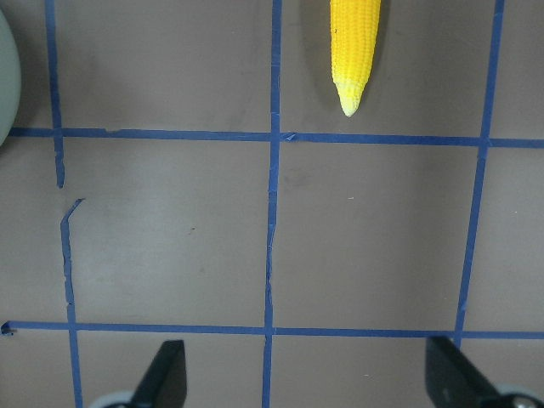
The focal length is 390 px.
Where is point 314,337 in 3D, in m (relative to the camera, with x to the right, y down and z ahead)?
(0.051, 0.165, 0.491)

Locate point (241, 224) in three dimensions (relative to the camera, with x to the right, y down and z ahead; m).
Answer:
(-0.037, 0.023, 0.462)

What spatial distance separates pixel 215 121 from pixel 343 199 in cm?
17.0

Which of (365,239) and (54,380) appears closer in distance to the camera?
(365,239)

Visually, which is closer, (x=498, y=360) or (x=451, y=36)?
(x=451, y=36)

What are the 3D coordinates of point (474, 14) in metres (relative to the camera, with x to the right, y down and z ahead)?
(0.214, -0.202, 0.417)

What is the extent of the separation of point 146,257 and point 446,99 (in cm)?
38.7

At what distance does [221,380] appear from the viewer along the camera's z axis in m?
0.502

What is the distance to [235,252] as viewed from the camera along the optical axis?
468 mm

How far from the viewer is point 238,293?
47.9 cm

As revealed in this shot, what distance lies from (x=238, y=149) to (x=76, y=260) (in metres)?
0.236

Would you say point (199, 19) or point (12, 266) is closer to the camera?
point (199, 19)

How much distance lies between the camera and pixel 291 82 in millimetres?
430

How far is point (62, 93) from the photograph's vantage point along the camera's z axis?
43.1cm

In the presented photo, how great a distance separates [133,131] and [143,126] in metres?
0.013

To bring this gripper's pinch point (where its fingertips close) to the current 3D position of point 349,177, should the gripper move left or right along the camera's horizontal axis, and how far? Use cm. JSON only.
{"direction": "right", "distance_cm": 7.5}

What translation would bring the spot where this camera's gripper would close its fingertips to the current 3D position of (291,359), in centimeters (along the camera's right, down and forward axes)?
(1.0, 13.7, 33.6)

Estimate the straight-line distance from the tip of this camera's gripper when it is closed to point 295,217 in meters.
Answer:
0.303

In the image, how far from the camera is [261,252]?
46.9 cm

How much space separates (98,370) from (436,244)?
17.59 inches

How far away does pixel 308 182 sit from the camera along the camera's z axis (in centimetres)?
45.2

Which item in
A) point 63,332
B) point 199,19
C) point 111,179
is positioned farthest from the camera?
point 63,332

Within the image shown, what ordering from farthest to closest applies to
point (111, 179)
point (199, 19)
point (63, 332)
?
point (63, 332) → point (111, 179) → point (199, 19)

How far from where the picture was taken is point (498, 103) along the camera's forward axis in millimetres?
435

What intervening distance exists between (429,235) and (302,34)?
10.62 inches

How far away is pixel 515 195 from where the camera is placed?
0.456m

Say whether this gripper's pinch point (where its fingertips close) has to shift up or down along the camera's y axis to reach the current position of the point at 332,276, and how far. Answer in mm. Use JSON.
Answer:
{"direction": "down", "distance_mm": 28}
